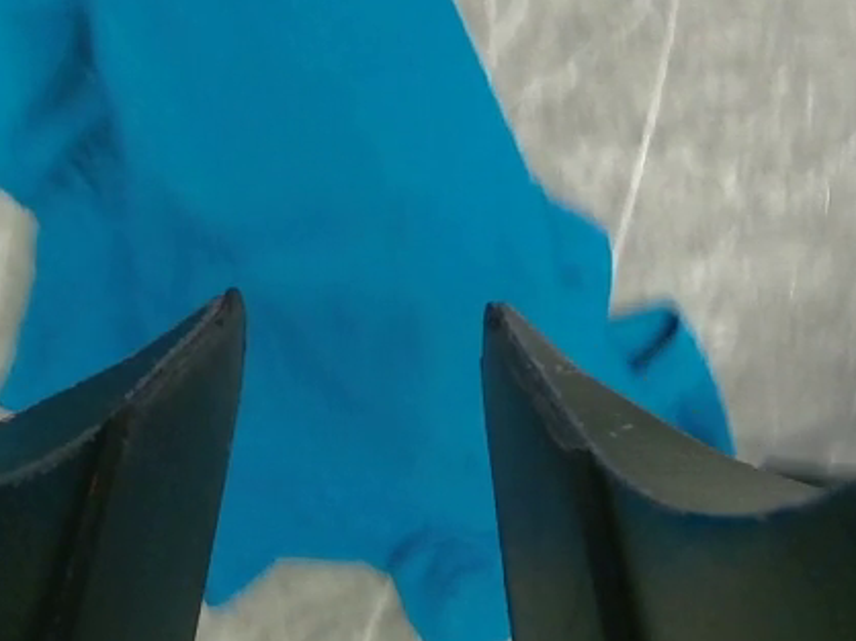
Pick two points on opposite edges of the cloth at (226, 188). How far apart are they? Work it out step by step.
Real size ≈ 22.6 cm
Opposite edges: (23, 322), (466, 31)
Size in pixels = √((466 - 23)² + (322 - 31)²) = 530 px
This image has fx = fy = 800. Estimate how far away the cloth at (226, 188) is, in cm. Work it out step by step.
Distance = focal length · real size / size in pixels = 800 · 22.6 / 530 = 34.1 cm
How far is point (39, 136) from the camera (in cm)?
29.6
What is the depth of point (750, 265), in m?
0.474
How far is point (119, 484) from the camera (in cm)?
8.2
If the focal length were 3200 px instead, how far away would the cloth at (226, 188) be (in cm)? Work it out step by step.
Distance = focal length · real size / size in pixels = 3200 · 22.6 / 530 = 136.5 cm
